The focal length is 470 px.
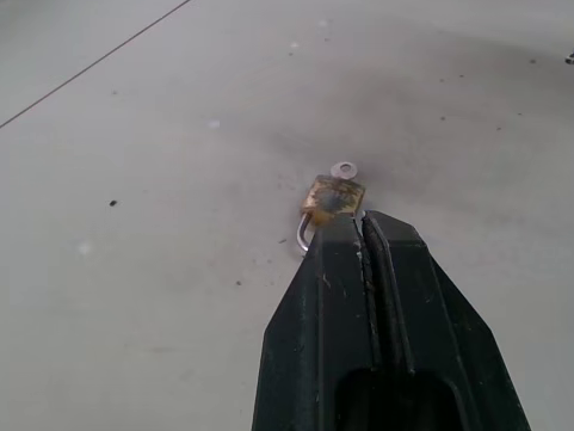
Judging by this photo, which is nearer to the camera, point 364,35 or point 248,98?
point 248,98

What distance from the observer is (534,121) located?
0.821 feet

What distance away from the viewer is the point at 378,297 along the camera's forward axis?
0.233 feet

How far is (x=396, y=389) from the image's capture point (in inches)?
2.42

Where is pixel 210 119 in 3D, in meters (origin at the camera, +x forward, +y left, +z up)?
(0.255, 0.041, 0.051)

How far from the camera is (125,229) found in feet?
0.682

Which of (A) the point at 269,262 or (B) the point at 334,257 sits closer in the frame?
(B) the point at 334,257

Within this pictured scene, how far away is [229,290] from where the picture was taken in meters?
0.189

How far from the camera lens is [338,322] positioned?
0.064 meters

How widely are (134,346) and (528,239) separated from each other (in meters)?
0.166

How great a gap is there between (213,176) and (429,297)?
0.567 ft

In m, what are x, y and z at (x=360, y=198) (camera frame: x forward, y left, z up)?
(0.211, -0.033, 0.008)

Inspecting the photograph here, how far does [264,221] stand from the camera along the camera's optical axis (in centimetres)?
21.1

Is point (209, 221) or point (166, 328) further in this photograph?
point (209, 221)

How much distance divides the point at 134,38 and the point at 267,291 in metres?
0.211

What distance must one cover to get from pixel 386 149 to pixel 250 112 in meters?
0.077

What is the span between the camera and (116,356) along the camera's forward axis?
0.566 feet

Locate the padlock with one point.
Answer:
(337, 196)
